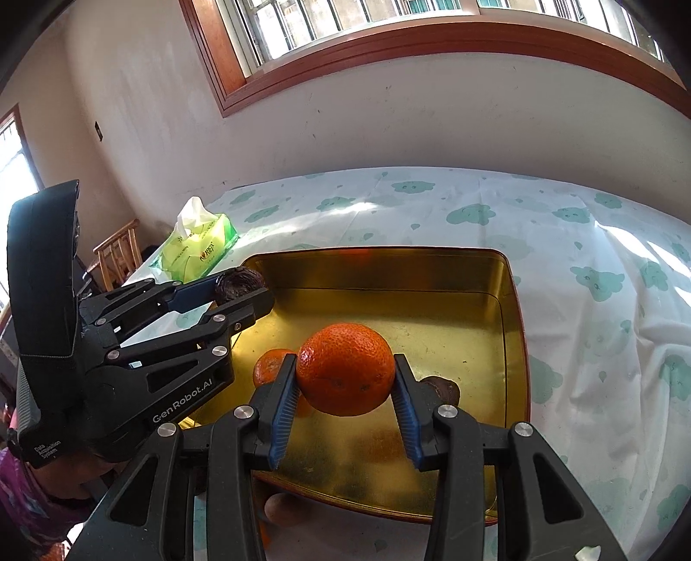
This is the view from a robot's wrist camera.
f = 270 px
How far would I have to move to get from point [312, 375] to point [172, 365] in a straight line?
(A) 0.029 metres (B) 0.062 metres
B
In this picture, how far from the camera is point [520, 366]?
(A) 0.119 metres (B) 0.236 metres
A
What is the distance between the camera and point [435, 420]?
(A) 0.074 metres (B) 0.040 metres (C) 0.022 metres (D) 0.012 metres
A
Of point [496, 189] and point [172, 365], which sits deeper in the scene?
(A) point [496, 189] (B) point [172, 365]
A
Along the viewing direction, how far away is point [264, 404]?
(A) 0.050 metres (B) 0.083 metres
B
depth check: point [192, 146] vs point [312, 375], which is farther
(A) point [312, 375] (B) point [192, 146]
B
